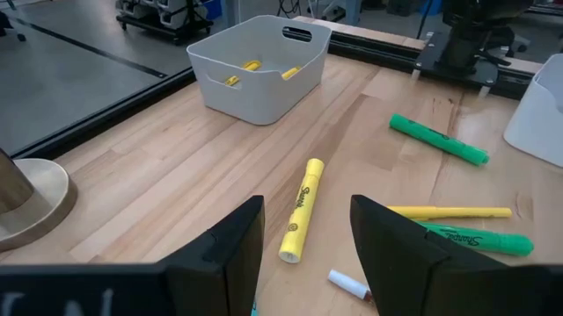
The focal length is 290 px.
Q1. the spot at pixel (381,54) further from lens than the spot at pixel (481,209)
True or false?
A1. true

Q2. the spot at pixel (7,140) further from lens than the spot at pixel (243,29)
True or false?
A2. true

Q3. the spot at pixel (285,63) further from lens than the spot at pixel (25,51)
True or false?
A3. false

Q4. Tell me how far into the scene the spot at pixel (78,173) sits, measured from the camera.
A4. approx. 31.6 centimetres

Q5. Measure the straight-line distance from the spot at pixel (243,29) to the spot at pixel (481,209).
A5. approx. 41.2 centimetres

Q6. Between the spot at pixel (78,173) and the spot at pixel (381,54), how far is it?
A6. approx. 51.3 centimetres

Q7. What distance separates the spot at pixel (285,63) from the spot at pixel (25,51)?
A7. approx. 336.9 centimetres

